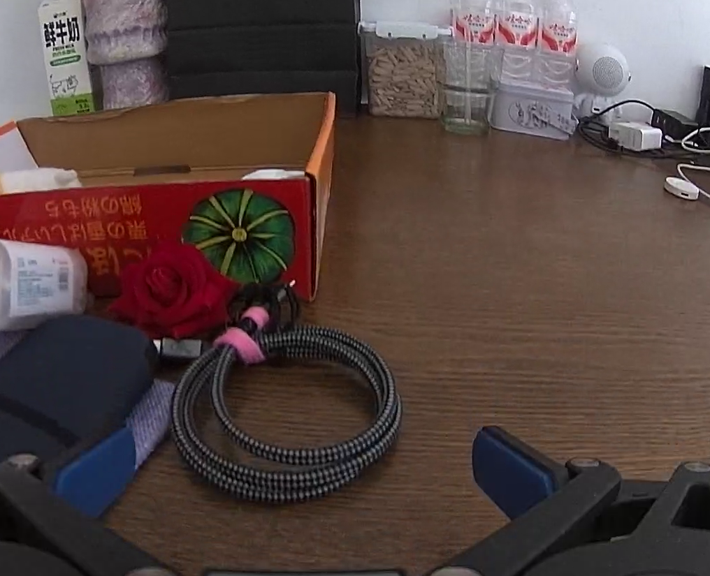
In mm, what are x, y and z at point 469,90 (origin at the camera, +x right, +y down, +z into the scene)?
(146, -247, 609)

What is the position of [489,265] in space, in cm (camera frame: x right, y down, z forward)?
(8.7, -1.5, 32.9)

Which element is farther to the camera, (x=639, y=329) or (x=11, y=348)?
(x=639, y=329)

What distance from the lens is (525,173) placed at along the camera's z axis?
49.8cm

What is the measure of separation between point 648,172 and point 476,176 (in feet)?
0.815

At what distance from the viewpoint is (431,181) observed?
46.3 cm

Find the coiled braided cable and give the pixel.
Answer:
[287, 417]

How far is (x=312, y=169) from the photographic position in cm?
25.6

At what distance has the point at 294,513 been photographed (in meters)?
0.172

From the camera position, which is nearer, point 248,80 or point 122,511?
point 122,511

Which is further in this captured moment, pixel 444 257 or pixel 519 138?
pixel 519 138

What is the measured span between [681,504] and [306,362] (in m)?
0.191

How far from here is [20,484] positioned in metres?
0.069

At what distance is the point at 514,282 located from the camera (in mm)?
314

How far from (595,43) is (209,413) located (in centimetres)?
74.6

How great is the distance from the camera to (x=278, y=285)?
25.0 centimetres

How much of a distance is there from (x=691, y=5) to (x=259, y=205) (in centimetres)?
82.4

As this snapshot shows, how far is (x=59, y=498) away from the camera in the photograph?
0.221 ft

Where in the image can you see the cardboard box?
(94, 227)
